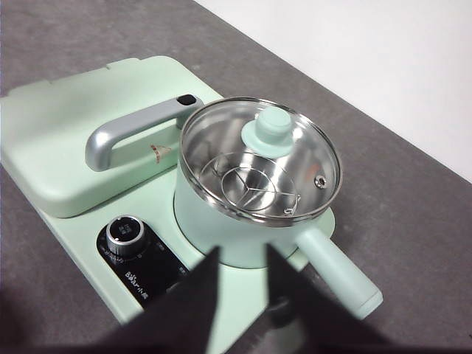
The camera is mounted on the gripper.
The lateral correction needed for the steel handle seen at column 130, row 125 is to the left.
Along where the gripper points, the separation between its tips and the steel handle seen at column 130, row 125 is 21.6 centimetres.
